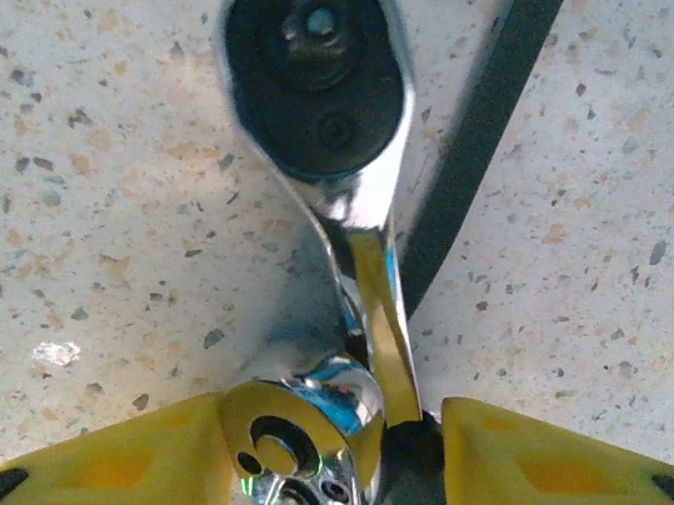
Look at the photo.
depth of the chrome ratchet at (316, 83)
(in mm) Tell me briefly. Answer: I'd say 66 millimetres.
Give me the range from the camera to pixel (198, 485). (in mm) Tell me briefly. Answer: Looks like 75 millimetres.
What's the as-the-crow-flies distance from the chrome ratchet at (316, 83) to pixel (218, 73) (mm)? Tell me briefly. Answer: Roughly 20 millimetres in a straight line.
